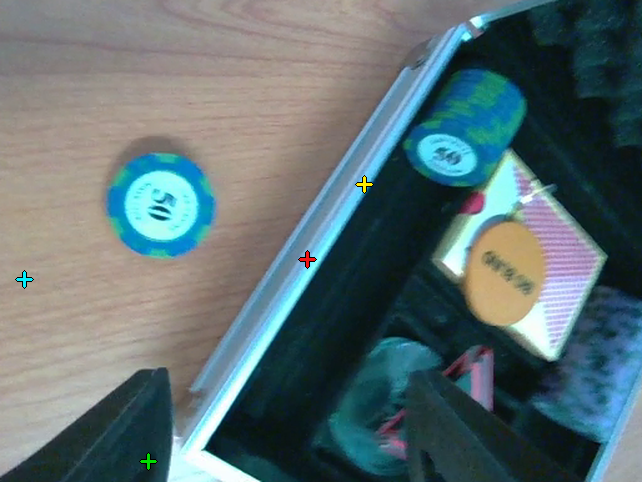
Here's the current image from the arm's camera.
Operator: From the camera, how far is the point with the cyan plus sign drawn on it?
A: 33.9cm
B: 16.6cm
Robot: B
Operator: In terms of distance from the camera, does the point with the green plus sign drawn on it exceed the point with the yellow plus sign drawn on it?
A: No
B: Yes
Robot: A
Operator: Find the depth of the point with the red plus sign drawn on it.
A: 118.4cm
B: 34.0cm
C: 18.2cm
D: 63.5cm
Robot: C
